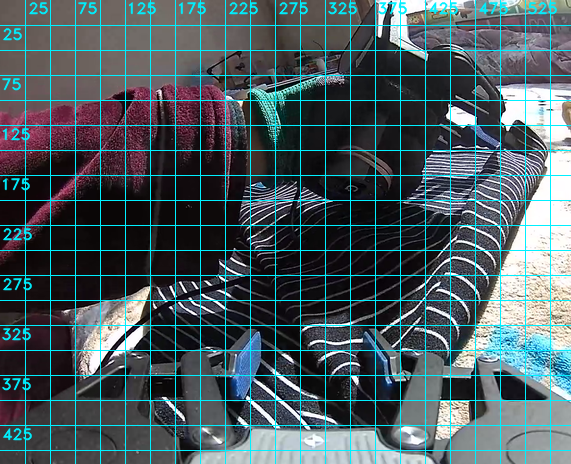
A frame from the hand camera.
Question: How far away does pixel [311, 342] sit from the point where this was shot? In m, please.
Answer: approx. 0.15 m

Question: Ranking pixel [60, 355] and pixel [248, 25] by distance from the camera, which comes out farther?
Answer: pixel [248, 25]

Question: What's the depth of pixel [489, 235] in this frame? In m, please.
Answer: approx. 0.17 m

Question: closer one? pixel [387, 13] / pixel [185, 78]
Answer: pixel [387, 13]

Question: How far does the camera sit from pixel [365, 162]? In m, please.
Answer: approx. 0.21 m

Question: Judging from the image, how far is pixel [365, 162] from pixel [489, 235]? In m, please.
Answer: approx. 0.09 m

